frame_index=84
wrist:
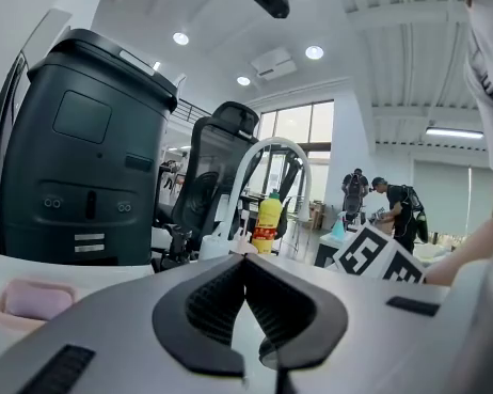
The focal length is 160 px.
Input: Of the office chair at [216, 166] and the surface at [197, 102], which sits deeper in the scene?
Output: The surface at [197, 102]
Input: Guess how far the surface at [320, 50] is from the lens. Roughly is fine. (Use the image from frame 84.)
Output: 3.0 m
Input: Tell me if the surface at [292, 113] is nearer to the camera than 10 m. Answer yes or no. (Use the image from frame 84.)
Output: Yes
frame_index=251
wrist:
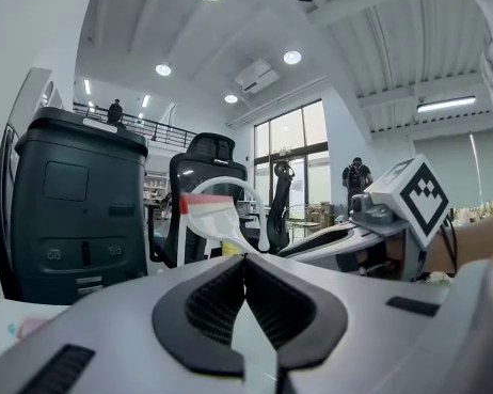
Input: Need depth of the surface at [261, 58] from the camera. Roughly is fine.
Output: 3.6 m
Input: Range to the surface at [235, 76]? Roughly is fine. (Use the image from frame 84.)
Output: 4.9 m
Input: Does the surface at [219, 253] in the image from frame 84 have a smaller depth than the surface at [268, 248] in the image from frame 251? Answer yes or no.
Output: Yes
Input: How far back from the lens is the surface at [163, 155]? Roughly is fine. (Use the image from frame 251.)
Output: 5.1 m
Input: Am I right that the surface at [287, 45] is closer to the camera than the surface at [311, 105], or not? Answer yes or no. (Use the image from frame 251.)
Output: Yes
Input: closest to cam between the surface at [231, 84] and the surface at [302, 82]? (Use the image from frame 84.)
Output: The surface at [302, 82]
